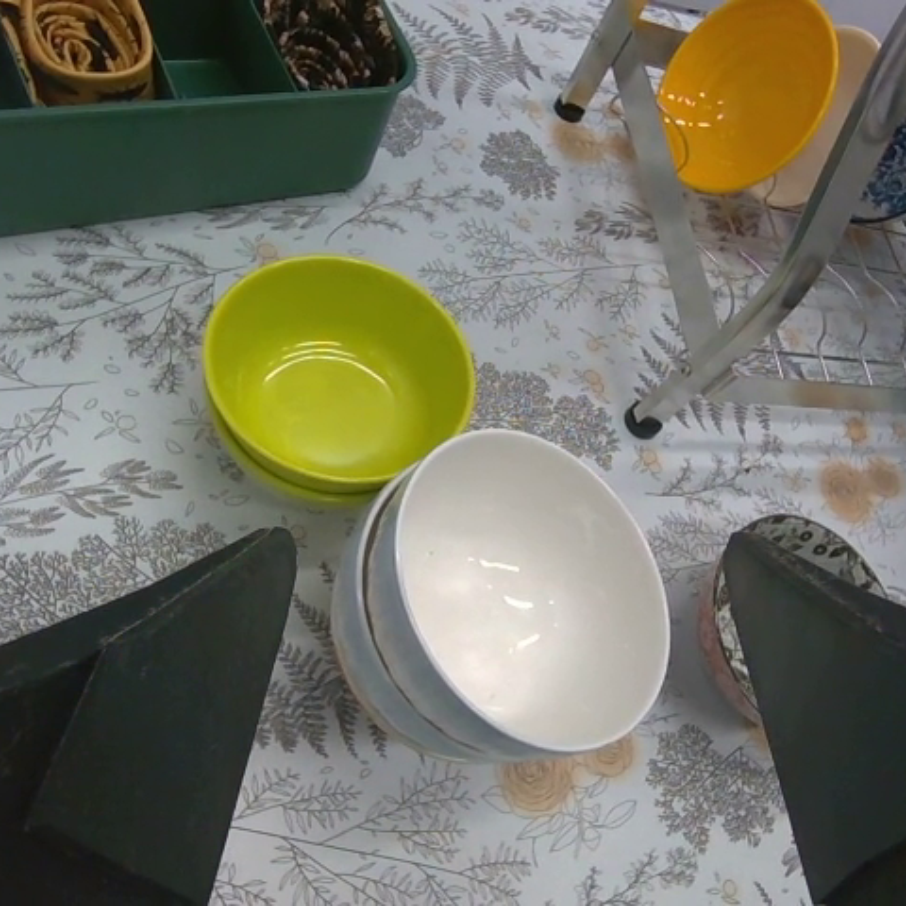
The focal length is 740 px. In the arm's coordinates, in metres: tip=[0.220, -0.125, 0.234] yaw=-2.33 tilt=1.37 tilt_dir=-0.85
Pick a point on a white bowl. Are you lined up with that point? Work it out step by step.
White bowl: at (516, 589)
Going straight down, the gripper lands at: (389, 650)
Offset right in the image: about 0.063 m
Offset up in the image: about 0.042 m
Image right, in the arm's axes = (cos(yaw), sin(yaw)) = (cos(-2.33), sin(-2.33)) = (-0.688, -0.725)
Image up, in the arm's axes = (-sin(yaw), cos(yaw)) = (0.725, -0.688)
Move = offset right * image right + offset up * image up = 0.063 * (-0.688, -0.725) + 0.042 * (0.725, -0.688) = (-0.013, -0.075) m
Goal = tip + move = (0.220, -0.125) + (-0.013, -0.075) = (0.207, -0.200) m
Distance to move = sqrt((-0.013)^2 + (-0.075)^2) = 0.076 m
Lined up (within 0.02 m)? 0.076 >= 0.02, so no
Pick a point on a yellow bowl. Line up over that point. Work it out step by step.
Yellow bowl: at (750, 76)
Going straight down, the gripper lands at: (389, 650)
Offset right in the image: about 0.205 m
Offset up in the image: about 0.387 m
Image right, in the arm's axes = (cos(yaw), sin(yaw)) = (cos(-2.33), sin(-2.33)) = (-0.688, -0.725)
Image up, in the arm's axes = (-sin(yaw), cos(yaw)) = (0.725, -0.688)
Move = offset right * image right + offset up * image up = 0.205 * (-0.688, -0.725) + 0.387 * (0.725, -0.688) = (0.140, -0.415) m
Goal = tip + move = (0.220, -0.125) + (0.140, -0.415) = (0.360, -0.540) m
Distance to move = sqrt(0.140^2 + (-0.415)^2) = 0.438 m
Lined up to begin with (within 0.02 m)? 0.438 >= 0.02, so no
